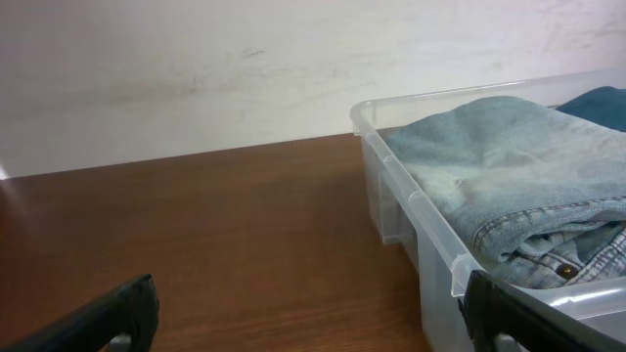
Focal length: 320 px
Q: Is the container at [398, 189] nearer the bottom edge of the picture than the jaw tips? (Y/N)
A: N.
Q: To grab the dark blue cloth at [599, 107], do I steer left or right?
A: Right, that's it.
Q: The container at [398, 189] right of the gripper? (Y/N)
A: Y
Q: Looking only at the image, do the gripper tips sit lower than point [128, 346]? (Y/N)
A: N.
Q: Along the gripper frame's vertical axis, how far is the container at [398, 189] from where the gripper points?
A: Go 2.9 centimetres down.
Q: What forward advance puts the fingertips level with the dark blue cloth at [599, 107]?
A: 27.0 centimetres.
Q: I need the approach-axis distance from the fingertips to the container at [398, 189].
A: Still 11.7 centimetres.
